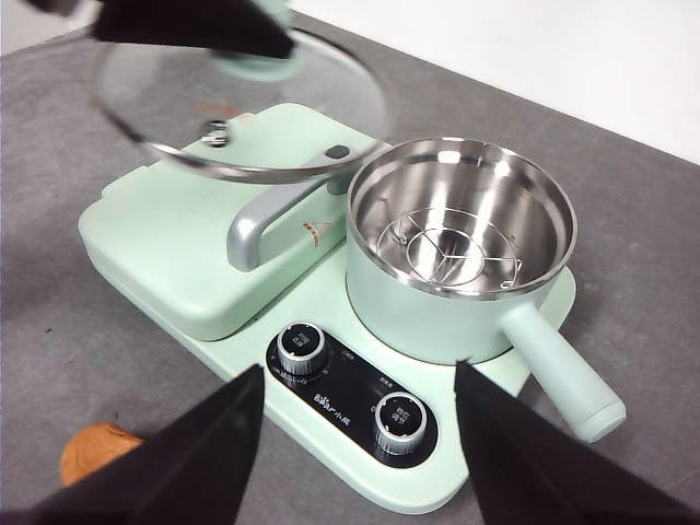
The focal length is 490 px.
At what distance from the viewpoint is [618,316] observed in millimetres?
460

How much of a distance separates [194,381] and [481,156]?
292mm

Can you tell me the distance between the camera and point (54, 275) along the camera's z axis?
18.33 inches

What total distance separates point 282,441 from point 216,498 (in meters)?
0.30

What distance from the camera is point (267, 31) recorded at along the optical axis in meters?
0.25

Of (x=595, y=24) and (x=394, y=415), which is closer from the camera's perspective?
(x=394, y=415)

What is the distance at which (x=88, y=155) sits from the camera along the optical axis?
584 millimetres

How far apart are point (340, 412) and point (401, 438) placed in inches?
1.84

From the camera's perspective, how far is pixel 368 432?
32.0 centimetres

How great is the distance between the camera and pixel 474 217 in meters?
0.40

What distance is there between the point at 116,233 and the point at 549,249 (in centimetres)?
32.4

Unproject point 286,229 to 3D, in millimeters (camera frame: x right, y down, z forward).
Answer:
(-57, -25, 384)

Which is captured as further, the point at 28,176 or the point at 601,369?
the point at 28,176

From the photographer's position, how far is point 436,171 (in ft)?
1.31

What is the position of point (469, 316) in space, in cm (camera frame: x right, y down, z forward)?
(6.9, 3.5, 30.9)

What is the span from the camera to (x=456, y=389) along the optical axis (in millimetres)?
121

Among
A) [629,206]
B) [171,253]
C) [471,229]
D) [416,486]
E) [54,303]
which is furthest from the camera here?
[629,206]
